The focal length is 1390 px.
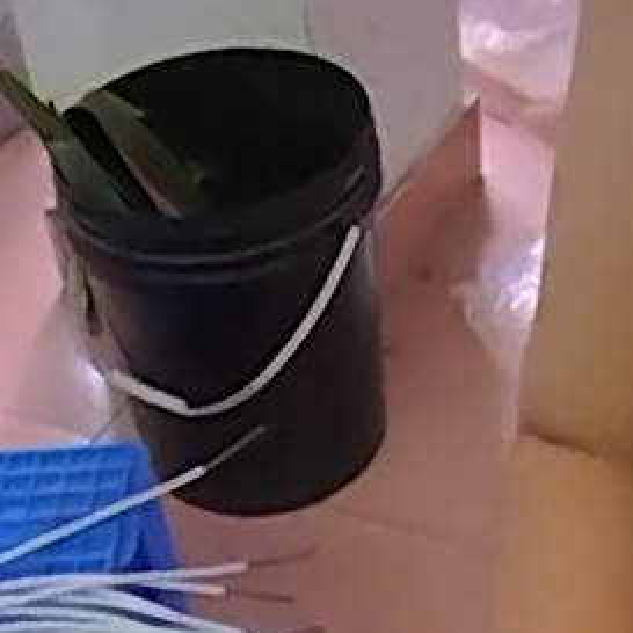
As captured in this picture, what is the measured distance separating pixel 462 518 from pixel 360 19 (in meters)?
0.640

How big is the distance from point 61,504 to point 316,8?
1.930 feet

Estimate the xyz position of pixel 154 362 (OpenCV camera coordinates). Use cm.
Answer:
(-15.4, 4.4, 131.6)

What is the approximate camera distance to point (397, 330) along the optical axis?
1.709 m

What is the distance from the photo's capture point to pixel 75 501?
104.0 cm

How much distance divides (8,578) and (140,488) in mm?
131

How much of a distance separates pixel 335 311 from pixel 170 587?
37.6cm

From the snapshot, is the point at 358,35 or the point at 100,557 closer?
the point at 100,557

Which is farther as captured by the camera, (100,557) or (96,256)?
(96,256)

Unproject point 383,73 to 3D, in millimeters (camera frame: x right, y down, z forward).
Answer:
(72, -261, 1524)

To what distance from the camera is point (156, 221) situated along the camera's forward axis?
122.9cm

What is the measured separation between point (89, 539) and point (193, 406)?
305 millimetres

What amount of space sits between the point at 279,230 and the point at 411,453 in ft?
1.874

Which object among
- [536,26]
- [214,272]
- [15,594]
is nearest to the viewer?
[15,594]

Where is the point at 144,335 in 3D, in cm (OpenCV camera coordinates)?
(-16.2, 1.8, 131.1)

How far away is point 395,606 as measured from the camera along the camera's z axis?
167.7 centimetres

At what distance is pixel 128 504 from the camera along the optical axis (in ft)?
3.366

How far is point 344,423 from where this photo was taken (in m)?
1.415

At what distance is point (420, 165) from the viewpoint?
167.2cm

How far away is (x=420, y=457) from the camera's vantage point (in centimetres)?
171.3

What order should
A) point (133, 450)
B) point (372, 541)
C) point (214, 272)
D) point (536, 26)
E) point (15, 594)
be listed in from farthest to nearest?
point (536, 26) > point (372, 541) > point (214, 272) > point (133, 450) > point (15, 594)

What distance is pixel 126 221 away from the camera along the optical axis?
1212 millimetres

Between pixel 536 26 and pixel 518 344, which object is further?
pixel 536 26
